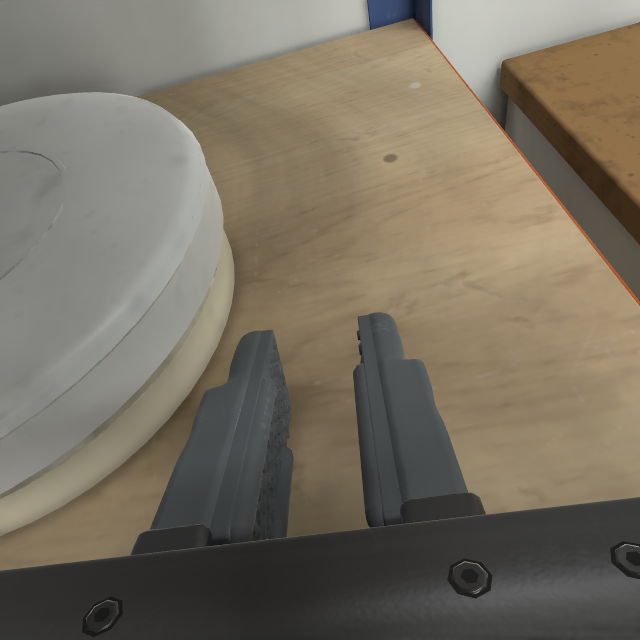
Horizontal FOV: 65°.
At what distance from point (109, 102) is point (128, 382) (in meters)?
0.159

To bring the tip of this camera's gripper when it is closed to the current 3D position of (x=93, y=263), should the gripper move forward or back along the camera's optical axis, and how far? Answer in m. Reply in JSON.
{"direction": "forward", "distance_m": 0.020}

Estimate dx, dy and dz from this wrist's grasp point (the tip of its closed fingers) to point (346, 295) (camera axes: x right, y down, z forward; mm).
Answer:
(11, -24, 68)

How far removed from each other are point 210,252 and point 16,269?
69 millimetres

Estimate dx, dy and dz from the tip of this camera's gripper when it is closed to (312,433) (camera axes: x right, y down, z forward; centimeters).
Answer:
(-0.4, 2.9, 3.0)

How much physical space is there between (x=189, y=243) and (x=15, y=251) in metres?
0.066

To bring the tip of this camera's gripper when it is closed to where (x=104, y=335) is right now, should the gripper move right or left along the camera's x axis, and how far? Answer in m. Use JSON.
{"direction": "left", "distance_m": 0.068}

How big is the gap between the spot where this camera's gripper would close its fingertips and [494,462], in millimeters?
67

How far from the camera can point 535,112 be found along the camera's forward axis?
38.7 cm

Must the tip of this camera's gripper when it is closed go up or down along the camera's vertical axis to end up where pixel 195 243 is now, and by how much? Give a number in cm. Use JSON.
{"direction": "up", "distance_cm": 4.2}

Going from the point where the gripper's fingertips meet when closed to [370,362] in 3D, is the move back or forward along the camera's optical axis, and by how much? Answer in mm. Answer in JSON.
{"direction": "back", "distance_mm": 32}

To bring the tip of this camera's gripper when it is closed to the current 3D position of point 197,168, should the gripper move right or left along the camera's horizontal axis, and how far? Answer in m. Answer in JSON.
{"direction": "left", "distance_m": 0.051}

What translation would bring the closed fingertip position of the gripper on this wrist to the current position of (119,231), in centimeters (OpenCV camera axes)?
(-7.4, -4.5, 2.8)

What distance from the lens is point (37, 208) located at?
7.93 inches

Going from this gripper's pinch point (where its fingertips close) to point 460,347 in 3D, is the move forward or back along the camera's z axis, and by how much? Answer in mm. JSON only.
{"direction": "forward", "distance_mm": 41}

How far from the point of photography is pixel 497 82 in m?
0.440

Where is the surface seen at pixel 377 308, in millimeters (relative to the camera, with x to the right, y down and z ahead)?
(25, -5, 213)

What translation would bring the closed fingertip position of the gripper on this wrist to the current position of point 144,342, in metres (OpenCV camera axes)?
(-0.060, -0.005, 0.015)

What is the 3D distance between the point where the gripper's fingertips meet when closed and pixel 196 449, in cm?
6.0

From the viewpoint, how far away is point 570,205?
0.391m
